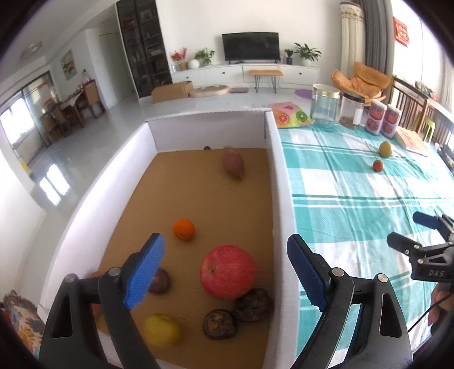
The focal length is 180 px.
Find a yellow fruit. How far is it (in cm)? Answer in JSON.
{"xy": [161, 330], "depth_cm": 13.7}
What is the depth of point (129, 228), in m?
0.28
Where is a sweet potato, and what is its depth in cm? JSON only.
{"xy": [233, 165], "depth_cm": 33.9}
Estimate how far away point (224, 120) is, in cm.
36.5
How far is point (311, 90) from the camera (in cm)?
219.1
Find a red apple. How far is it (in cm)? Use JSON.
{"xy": [227, 272], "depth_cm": 16.3}
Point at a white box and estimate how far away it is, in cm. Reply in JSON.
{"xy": [279, 199], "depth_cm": 18.0}
